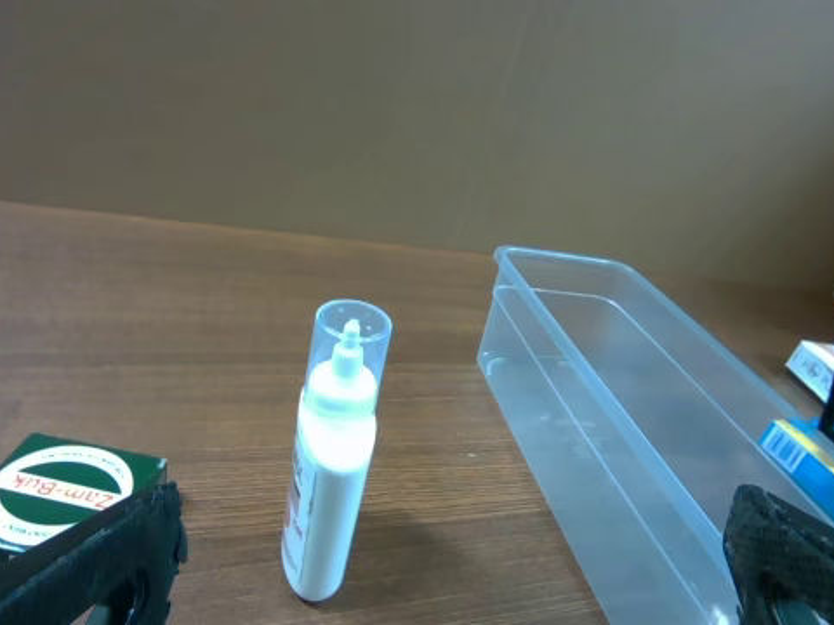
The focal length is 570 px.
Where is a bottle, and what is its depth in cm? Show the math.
Pixel: (336, 431)
Endpoints: (296, 445), (370, 456)
Size in pixels = √((370 - 296)² + (456 - 445)²) = 75 px
Actual size ≈ 2.9 cm
Distance = focal length × actual size / size in pixels = 570 × 2.9 / 75 = 22.0 cm
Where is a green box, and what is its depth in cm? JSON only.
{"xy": [61, 478], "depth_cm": 25.3}
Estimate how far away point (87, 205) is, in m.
0.528
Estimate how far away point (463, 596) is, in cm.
28.4
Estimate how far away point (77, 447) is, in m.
0.270
